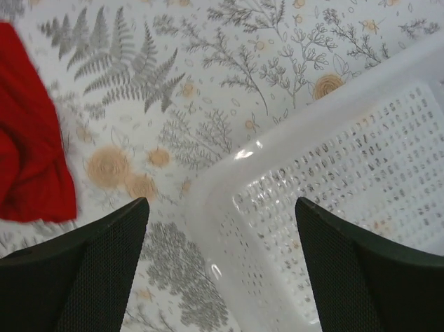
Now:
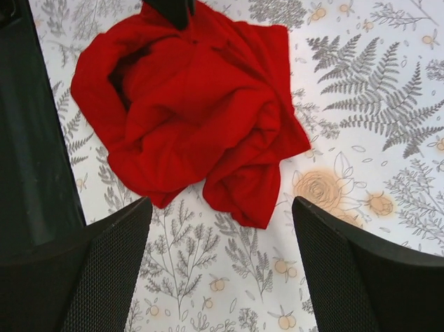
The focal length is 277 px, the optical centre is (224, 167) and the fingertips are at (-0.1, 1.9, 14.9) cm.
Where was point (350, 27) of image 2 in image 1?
[73, 2]
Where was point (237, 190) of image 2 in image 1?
[29, 201]
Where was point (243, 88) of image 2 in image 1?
out of view
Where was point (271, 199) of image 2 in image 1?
[69, 193]
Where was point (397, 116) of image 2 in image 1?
[145, 78]
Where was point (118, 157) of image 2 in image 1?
out of view
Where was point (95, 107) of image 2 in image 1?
out of view
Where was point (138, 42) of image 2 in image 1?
out of view
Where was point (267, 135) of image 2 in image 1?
[11, 155]
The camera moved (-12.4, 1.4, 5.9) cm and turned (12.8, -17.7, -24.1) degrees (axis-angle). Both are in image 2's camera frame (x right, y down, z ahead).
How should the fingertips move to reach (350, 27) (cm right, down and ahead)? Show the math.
Match in image 1: (73, 2)
Lens distortion: small
Corrected for the turn = (73, 2) rotated by (-12.8, 17.7, 24.1) degrees = (231, 62)
Shift in x = 231 − 350 = -119 px
Pixels from centre = 231 − 224 = 7 px
Depth = (focal length × move right − pixels from centre × move ahead) / shift = (277 × (-12.4) − 7 × 5.9) / (-119) = (-3434.8 − 41.3) / (-119) = -3476.1 / (-119) = 29.2 cm
Right of the camera ≈ 13.5 cm
Down from the camera ≈ -15.0 cm
Offset = (right, down, depth) − fingertips = (13.5, -15.0, 29.2) − (-0.1, 1.9, 14.9) = (13.6, -16.9, 14.3) cm
Between the fingers? no
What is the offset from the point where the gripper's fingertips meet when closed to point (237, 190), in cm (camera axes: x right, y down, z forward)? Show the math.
Match in image 1: (29, 201)
Lens distortion: small
Corrected for the turn = (29, 201) rotated by (-12.8, 17.7, 24.1) degrees = (124, 198)
Shift in x = 124 − 237 = -113 px
Pixels from centre = 124 − 224 = -100 px
Depth = (focal length × move right − pixels from centre × move ahead) / shift = (277 × (-12.4) − (-100) × 5.9) / (-113) = (-3434.8 − (-590)) / (-113) = -2844.8 / (-113) = 25.2 cm
Right of the camera = (x − centre x) × depth / focal length = (237 − 224) × 25.2 / 277 = 1.2 cm
Down from the camera = (y − centre y) × depth / focal length = (190 − 167) × 25.2 / 277 = 2.1 cm
Offset = (right, down, depth) − fingertips = (1.2, 2.1, 25.2) − (-0.1, 1.9, 14.9) = (1.3, 0.2, 10.3) cm
Between the fingers? no
